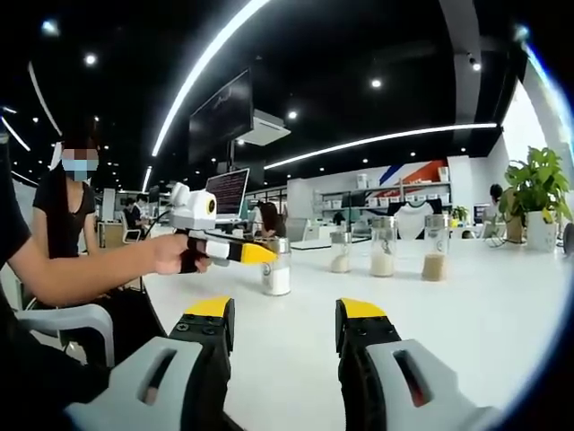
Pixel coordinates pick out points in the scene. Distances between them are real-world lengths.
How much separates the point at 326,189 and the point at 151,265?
5.791 metres

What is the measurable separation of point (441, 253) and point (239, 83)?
0.976 m

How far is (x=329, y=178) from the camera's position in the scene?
575.4 cm

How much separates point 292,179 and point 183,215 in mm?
6143

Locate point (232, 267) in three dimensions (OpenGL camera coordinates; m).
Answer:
(-0.128, -0.127, -0.439)

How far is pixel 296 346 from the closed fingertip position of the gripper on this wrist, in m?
0.063

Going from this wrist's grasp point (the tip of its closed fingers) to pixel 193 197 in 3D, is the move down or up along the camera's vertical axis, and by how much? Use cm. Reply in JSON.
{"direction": "up", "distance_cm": 8.1}

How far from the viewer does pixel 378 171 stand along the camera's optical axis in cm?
499.3

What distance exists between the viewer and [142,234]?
2602 mm

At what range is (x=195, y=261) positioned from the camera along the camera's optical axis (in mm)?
278

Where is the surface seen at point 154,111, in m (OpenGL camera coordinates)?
(-2.499, 1.976, -2.586)

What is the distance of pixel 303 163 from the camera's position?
5476 millimetres

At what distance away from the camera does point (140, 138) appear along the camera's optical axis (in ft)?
10.891

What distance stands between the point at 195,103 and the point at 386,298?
3749 mm

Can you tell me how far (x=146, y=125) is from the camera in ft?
9.587

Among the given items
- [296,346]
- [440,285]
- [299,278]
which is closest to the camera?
[296,346]

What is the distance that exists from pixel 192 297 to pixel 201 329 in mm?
204

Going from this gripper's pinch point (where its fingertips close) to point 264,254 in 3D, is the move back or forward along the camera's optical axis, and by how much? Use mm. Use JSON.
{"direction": "forward", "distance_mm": 124}

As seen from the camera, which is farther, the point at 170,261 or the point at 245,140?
the point at 245,140

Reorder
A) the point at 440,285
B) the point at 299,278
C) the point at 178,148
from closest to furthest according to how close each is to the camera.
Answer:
1. the point at 440,285
2. the point at 299,278
3. the point at 178,148

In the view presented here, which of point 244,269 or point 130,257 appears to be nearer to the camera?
point 130,257

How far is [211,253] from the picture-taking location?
9.40 inches

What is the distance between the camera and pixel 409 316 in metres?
0.161

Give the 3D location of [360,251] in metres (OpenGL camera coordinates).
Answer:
(0.277, -0.135, -0.645)

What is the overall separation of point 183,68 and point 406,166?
5525 millimetres

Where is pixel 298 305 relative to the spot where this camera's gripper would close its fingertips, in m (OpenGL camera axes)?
(0.006, -0.065, -0.103)

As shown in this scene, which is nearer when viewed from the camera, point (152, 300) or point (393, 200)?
point (152, 300)
